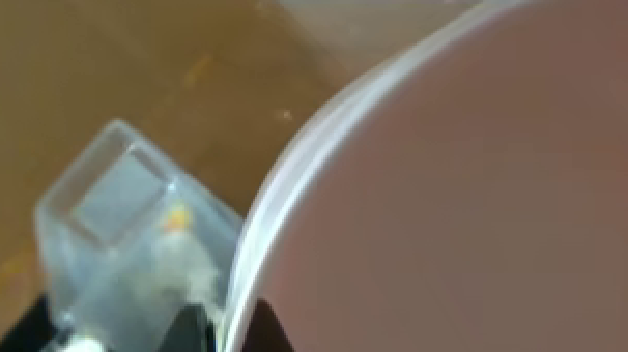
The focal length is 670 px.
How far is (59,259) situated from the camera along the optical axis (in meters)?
0.570

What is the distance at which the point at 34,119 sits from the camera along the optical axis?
0.970 m

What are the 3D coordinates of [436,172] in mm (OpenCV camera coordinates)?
(21, -1, 122)

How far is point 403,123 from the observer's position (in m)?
0.118

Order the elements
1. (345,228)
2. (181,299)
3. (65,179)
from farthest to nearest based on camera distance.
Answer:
(65,179), (181,299), (345,228)

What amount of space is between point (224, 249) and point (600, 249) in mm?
414

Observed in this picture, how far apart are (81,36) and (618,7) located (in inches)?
37.78

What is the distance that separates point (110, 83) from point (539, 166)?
0.956 meters

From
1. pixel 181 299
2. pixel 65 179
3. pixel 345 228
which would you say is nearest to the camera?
pixel 345 228

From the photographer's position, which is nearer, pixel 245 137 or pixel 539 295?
pixel 539 295

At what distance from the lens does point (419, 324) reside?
0.127m

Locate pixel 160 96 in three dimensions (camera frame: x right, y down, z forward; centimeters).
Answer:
(-24.3, -12.6, 103.7)

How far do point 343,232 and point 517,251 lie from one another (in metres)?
0.032

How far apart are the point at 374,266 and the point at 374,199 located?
0.039ft

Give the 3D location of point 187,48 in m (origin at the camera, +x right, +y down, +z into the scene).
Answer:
(-0.201, -0.201, 1.036)

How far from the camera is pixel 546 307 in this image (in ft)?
0.430

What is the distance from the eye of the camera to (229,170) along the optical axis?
691mm

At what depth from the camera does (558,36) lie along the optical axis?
4.57 inches

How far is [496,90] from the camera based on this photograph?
11.9 centimetres

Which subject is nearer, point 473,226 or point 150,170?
point 473,226

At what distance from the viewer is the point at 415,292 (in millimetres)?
126

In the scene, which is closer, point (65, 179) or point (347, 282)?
point (347, 282)

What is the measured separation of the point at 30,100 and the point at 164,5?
0.253 metres
